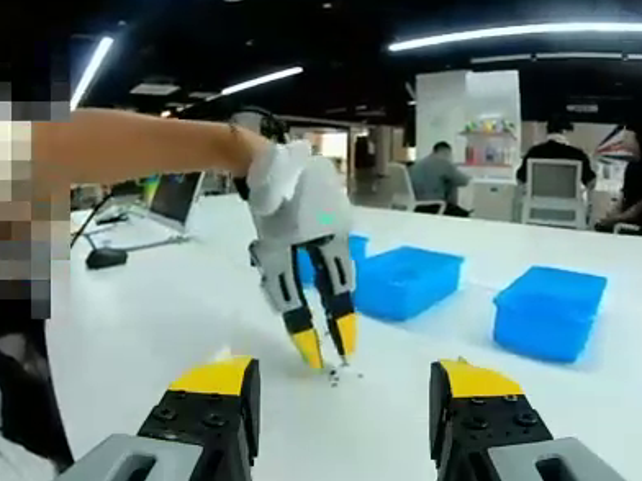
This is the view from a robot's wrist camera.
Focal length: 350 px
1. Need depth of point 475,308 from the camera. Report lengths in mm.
477 mm.
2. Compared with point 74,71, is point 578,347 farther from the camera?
No.
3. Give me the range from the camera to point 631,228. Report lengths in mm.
1467 mm.
